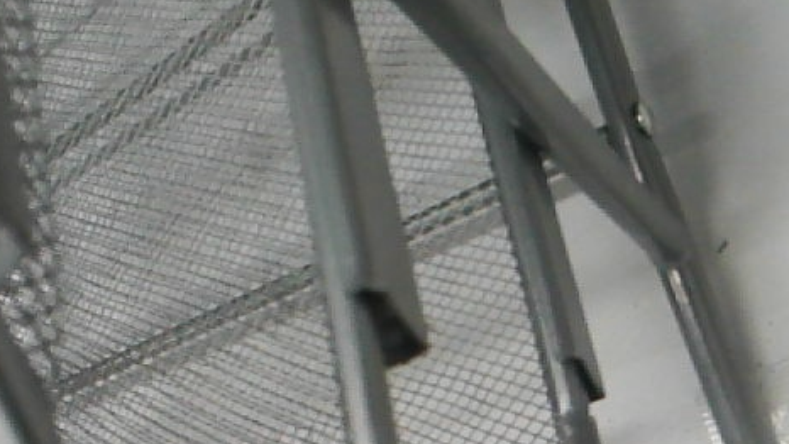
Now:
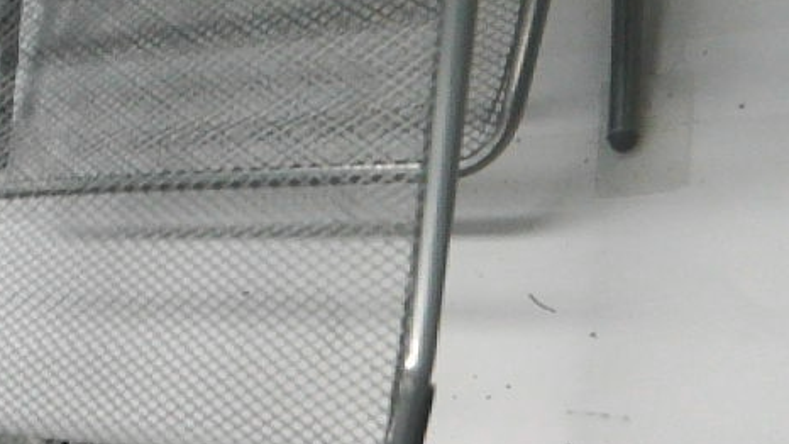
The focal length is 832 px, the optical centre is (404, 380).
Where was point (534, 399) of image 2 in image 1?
out of view
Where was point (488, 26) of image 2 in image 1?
[521, 414]
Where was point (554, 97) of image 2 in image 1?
[637, 426]
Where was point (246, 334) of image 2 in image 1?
out of view
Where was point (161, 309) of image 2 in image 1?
out of view
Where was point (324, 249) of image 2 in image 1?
out of view
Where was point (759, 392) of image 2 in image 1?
out of view
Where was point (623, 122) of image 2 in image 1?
out of view
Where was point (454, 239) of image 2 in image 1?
out of view
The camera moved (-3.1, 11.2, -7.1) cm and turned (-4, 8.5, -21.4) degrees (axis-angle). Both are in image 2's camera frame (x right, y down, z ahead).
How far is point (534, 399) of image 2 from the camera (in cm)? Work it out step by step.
Match in image 1: out of view, so can't triangulate
Depth by eye ≈ 27.8 cm
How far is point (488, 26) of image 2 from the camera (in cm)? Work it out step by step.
Match in image 1: (521, 414)
Lens distortion: small
Without the rotation = (521, 414) rotated by (4, -8.5, 21.4) degrees = (390, 374)
Disparity in y = 374 - 26 = 348 px
Pixels from centre = 374 - 380 = -6 px
Depth = (focal length * move down - pixels from centre * move ahead) / disparity = (832 * 11.2 - (-6) * (-7.1)) / 348 = (9318.4 - 42.6) / 348 = 9275.8 / 348 = 26.7 cm
